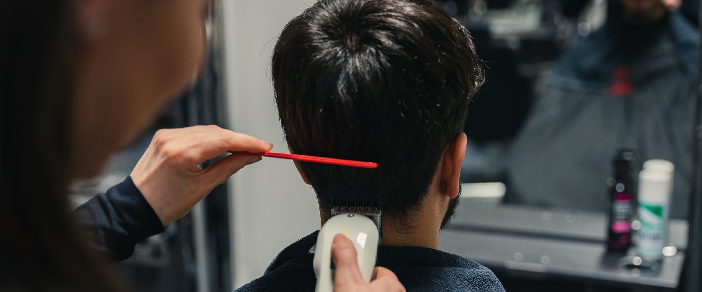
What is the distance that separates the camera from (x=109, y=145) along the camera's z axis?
1.10ft

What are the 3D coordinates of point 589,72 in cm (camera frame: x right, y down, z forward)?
(71, -22, 152)

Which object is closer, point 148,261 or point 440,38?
point 440,38

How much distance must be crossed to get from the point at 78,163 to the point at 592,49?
153 centimetres

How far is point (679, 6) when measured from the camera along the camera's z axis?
1.34m

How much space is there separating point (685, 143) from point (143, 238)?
4.48 ft

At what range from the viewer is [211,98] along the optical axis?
1.35 m

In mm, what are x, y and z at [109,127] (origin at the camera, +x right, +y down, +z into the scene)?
(-156, -12, 327)

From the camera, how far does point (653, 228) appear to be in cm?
119

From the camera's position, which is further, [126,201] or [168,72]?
[126,201]

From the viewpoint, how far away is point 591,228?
4.61ft

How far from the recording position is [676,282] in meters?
1.13

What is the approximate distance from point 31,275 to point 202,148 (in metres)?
0.43

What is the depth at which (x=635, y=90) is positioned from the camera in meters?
1.45

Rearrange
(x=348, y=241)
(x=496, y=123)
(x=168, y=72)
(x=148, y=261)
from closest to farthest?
(x=168, y=72) → (x=348, y=241) → (x=148, y=261) → (x=496, y=123)

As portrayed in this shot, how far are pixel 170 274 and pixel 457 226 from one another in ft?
2.86

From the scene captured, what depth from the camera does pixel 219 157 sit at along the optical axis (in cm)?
133

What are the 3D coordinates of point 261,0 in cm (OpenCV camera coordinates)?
(-22, -36, 125)

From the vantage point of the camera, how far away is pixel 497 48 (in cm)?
188

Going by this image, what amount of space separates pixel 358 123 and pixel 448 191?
182mm

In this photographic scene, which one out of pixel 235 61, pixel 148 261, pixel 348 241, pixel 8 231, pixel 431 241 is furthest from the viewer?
pixel 148 261

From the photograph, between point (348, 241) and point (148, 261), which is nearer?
point (348, 241)

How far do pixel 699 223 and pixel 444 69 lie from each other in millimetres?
864
